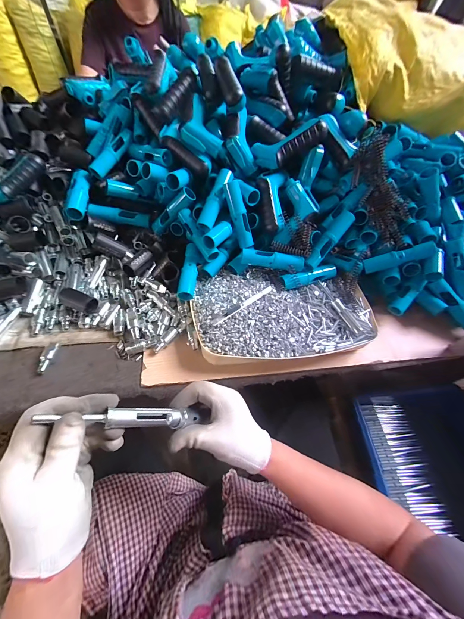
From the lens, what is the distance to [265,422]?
1.933 feet

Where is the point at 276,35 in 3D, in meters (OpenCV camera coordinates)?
(0.097, -0.599, 0.539)

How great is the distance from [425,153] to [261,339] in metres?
0.546

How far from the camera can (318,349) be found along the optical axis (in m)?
0.425

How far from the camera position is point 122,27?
3.329 feet

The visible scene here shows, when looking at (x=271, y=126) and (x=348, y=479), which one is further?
(x=271, y=126)

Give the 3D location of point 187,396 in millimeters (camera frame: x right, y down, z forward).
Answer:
(-55, 107, 304)

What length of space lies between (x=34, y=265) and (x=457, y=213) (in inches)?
34.18

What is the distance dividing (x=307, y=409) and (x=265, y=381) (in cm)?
22.4

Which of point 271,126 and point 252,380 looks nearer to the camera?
point 252,380

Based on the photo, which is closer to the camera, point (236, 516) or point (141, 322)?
point (236, 516)

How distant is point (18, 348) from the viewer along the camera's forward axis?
1.412 feet

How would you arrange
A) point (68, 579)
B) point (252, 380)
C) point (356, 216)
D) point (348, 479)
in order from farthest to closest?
point (356, 216), point (252, 380), point (348, 479), point (68, 579)

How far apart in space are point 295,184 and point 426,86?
0.352 metres

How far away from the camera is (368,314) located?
1.555ft

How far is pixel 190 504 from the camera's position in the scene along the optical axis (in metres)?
0.443

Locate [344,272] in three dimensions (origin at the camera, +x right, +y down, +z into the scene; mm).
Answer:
(235, -77, 514)

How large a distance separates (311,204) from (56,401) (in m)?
0.497

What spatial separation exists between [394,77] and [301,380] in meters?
0.668

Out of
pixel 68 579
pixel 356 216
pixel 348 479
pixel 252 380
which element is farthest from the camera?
pixel 356 216

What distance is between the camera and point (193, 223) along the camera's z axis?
48.4cm

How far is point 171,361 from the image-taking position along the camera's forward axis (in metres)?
0.434

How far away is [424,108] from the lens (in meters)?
0.530
